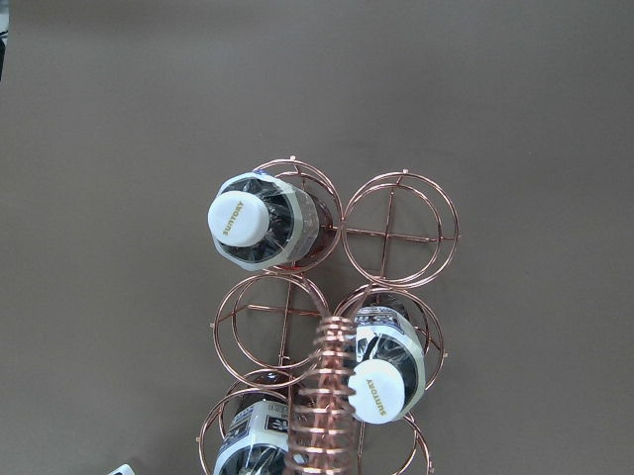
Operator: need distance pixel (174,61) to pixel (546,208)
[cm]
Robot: About 40.2 centimetres apart.
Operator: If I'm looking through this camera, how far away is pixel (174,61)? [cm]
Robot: Looks like 47.6 centimetres.
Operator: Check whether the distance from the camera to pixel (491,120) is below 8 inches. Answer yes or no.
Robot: no
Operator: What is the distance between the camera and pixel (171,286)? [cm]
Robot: Approximately 47.6 centimetres.
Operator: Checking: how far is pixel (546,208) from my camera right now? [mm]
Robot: Depth: 449 millimetres.
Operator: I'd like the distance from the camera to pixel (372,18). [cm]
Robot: Its depth is about 46.2 centimetres.
